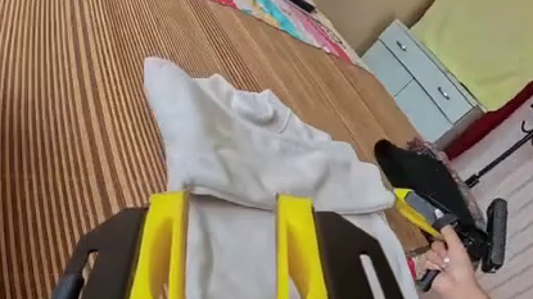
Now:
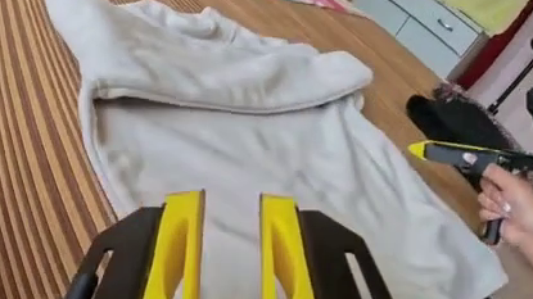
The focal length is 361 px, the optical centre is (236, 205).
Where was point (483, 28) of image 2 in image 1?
[478, 103]
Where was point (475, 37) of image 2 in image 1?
[469, 110]
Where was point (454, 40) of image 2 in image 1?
[448, 108]
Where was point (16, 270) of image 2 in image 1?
[52, 165]
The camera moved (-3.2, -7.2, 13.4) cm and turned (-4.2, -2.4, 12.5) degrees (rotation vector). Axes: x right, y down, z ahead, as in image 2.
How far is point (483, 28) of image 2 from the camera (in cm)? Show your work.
Same point in image 1: (478, 103)
Lens distortion: too large to triangulate
Depth by eye ~ 176.0 cm
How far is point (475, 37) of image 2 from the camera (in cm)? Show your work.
Same point in image 1: (469, 110)
Lens distortion: too large to triangulate
Depth by eye ~ 173.7 cm
